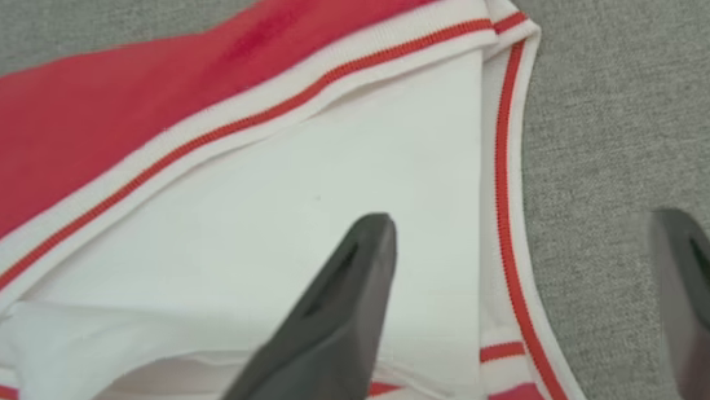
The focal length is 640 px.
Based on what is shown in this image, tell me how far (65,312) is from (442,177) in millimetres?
102

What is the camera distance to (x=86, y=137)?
0.668 ft

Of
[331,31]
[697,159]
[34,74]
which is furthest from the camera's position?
[34,74]

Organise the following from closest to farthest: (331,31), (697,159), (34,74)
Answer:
(697,159) → (331,31) → (34,74)

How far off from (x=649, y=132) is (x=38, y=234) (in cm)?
17.2

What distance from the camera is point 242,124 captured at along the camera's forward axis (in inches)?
7.57

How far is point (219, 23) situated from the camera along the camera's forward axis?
0.206 metres

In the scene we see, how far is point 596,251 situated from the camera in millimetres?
165

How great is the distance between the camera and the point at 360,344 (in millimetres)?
89

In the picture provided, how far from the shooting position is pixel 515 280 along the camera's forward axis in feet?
0.547

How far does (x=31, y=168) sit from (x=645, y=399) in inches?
7.17

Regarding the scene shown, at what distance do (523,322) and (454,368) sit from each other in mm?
23

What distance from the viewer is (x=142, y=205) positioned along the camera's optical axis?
19.4 cm

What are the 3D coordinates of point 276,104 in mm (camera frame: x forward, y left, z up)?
(191, 22, 27)

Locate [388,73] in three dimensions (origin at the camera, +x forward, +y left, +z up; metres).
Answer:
(0.182, -0.010, 0.036)

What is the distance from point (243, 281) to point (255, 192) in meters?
0.025

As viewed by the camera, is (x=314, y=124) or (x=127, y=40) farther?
(x=127, y=40)

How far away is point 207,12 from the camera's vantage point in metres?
0.227

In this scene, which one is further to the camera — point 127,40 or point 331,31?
point 127,40

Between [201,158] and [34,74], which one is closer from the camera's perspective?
[201,158]

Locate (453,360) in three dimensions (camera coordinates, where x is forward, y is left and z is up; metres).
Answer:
(0.157, -0.024, -0.040)

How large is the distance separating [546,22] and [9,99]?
168 millimetres

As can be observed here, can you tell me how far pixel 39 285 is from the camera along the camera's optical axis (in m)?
0.193
